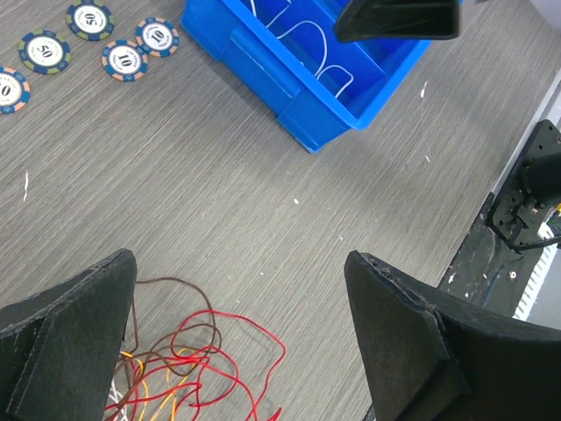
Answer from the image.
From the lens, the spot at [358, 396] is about 38 cm away.
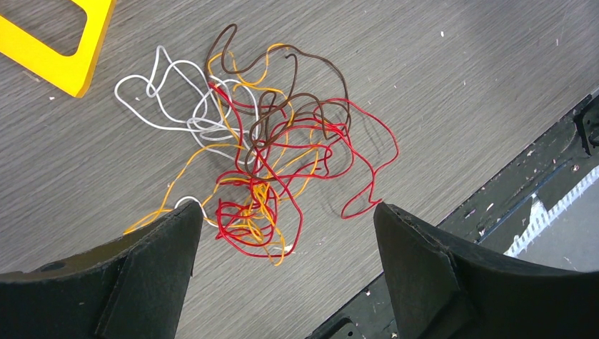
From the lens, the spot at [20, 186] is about 22 cm away.
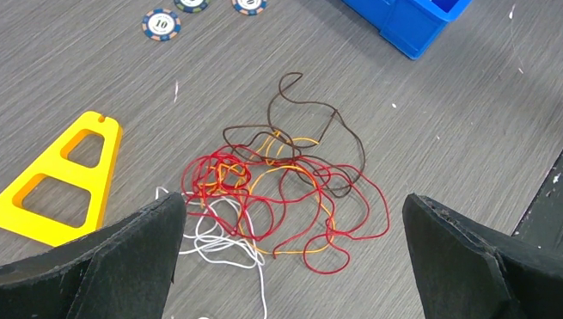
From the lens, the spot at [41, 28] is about 40 cm away.
